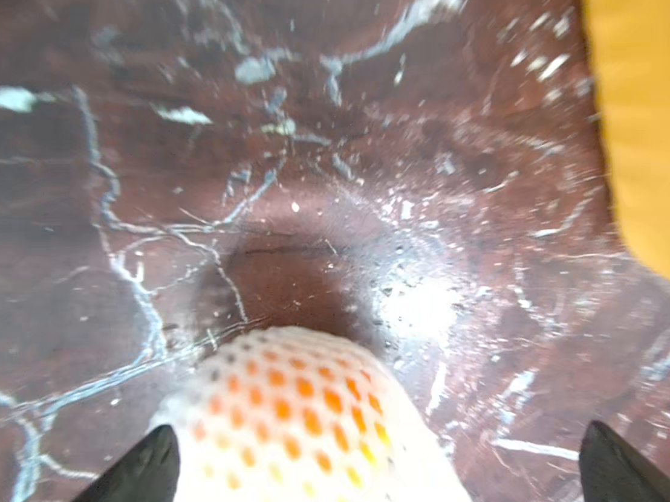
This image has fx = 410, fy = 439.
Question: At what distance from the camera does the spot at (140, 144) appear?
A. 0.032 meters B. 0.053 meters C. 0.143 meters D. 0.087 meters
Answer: C.

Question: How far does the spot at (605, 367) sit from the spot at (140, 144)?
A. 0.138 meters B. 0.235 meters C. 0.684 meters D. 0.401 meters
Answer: B.

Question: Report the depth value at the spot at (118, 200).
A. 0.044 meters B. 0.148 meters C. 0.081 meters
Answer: B.

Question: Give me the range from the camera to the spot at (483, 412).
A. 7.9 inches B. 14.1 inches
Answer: A.

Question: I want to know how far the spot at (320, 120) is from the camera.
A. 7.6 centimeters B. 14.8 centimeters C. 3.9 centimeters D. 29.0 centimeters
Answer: B.

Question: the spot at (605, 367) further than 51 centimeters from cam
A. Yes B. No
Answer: B.

